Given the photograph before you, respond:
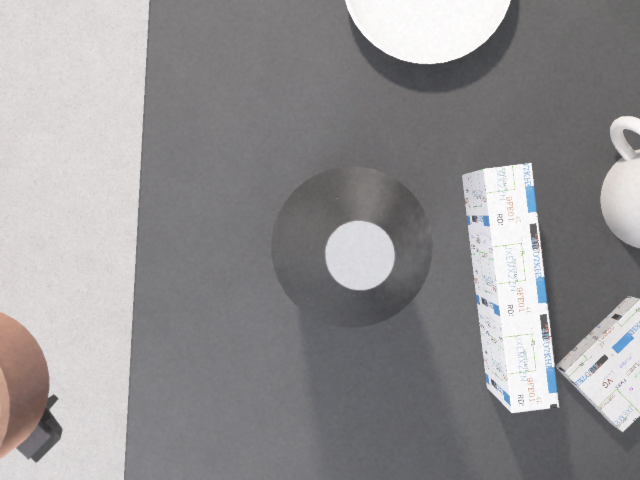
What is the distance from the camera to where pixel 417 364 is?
0.63 m

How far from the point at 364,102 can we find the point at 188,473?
1.173ft

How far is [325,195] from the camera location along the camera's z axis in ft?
1.20

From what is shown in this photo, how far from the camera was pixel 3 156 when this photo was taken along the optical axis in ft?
5.11

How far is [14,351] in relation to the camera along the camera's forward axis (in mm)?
330

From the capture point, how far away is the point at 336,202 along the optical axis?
14.04 inches

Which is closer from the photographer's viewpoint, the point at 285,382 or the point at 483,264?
the point at 483,264

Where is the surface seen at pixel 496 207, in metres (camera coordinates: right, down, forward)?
(0.132, -0.024, 0.541)

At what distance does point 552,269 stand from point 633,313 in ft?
0.24

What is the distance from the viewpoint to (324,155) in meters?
0.62

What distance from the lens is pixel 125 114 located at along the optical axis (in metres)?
1.55

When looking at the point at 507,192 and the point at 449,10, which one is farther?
the point at 449,10

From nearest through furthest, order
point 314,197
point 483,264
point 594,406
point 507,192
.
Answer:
point 314,197, point 507,192, point 483,264, point 594,406

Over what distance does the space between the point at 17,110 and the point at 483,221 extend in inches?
50.69

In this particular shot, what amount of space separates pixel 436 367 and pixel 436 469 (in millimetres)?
90

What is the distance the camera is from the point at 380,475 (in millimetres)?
632

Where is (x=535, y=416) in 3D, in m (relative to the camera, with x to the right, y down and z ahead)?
(0.188, 0.154, 0.630)
